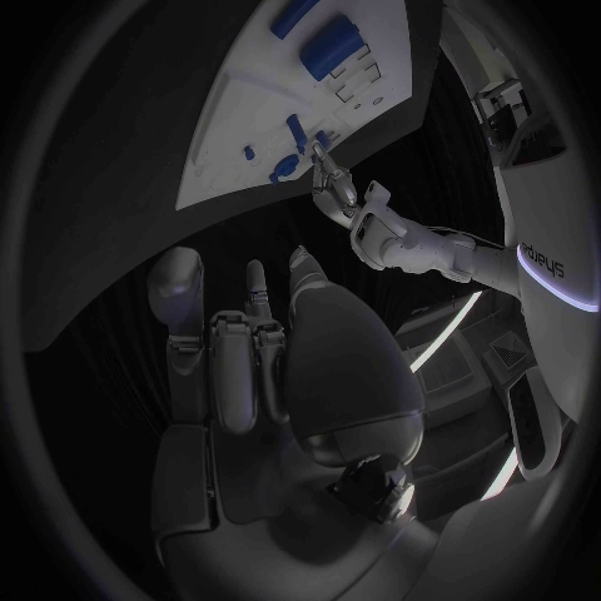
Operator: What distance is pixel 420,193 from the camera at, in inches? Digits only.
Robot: 40.7
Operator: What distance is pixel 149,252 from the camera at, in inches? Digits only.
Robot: 11.4
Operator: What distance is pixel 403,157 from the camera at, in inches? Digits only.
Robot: 37.8
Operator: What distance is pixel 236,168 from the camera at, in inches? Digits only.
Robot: 9.6
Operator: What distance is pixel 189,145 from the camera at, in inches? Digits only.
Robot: 5.9
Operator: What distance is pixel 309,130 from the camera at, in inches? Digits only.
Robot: 10.1
